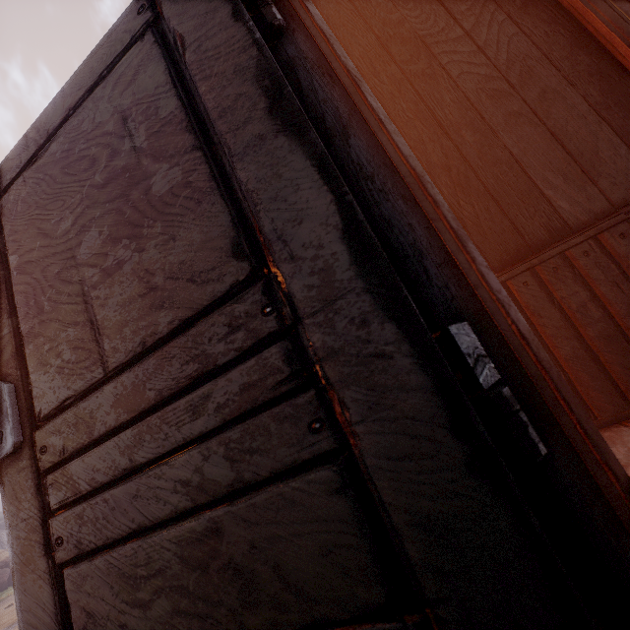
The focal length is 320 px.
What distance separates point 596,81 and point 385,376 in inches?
82.9

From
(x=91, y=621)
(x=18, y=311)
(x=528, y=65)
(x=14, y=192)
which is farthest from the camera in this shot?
(x=528, y=65)

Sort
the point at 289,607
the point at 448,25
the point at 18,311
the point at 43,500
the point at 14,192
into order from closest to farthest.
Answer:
the point at 289,607 → the point at 43,500 → the point at 18,311 → the point at 14,192 → the point at 448,25

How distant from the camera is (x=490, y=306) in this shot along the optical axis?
70 cm

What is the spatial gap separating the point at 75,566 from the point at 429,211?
4.89ft

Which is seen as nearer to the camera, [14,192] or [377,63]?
[14,192]

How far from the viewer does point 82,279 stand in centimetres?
112

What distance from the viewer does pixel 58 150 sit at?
4.15 feet

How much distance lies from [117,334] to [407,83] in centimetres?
224

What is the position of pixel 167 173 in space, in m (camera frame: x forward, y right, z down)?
(0.99, -0.46, -0.45)

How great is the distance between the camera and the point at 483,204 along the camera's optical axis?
1787 mm

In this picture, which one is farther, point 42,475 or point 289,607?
point 42,475

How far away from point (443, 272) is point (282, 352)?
44 centimetres

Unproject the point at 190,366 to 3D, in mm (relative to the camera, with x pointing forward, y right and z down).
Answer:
(882, -349, 145)

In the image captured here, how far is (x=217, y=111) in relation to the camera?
0.93 meters

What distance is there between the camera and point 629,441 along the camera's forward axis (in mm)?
1246

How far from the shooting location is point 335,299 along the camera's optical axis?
2.39 ft

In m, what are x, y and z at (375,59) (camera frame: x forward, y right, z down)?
(2.14, 0.41, -1.74)

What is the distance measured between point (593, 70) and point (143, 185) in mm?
2266

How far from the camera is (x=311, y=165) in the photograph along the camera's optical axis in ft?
2.58

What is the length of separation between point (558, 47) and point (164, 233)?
7.48 ft

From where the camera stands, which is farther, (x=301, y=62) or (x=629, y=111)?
(x=629, y=111)

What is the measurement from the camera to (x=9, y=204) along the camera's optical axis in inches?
54.4
